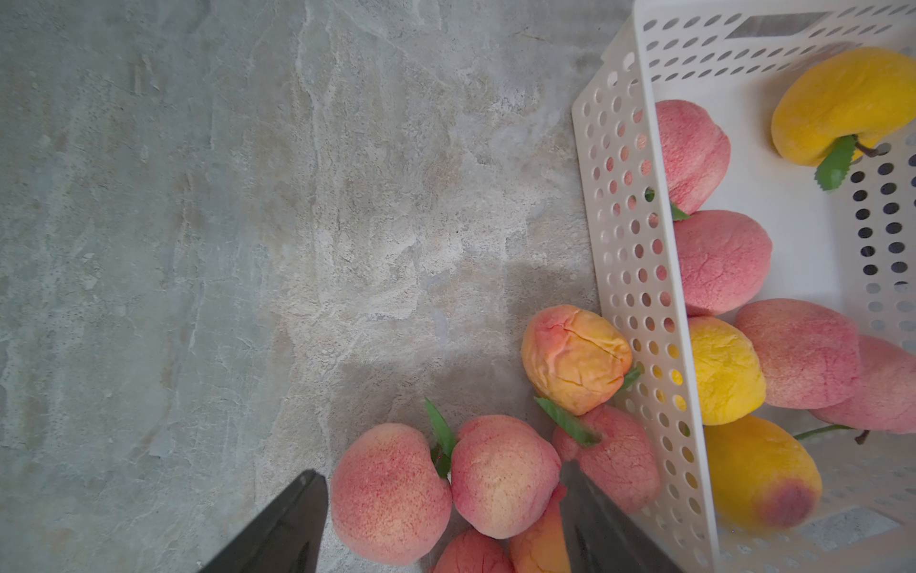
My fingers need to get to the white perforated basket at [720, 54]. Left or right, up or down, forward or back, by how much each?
Should be 19.6 centimeters right, 13.0 centimeters up and 21.6 centimeters forward.
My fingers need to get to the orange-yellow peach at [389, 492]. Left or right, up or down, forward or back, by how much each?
Should be 3.1 centimeters left, 7.5 centimeters down and 4.5 centimeters forward.
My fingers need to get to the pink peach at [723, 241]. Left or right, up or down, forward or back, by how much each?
Should be 17.2 centimeters right, 2.7 centimeters up and 13.0 centimeters forward.
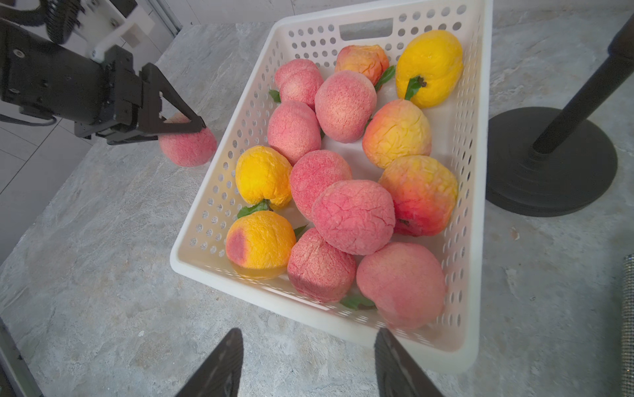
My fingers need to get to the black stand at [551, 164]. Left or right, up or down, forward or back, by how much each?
Should be 22.8 centimeters right, 3.0 centimeters up and 14.4 centimeters forward.
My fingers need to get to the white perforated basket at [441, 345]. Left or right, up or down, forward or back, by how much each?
Should be 8.7 centimeters right, 5.1 centimeters down and 3.1 centimeters forward.
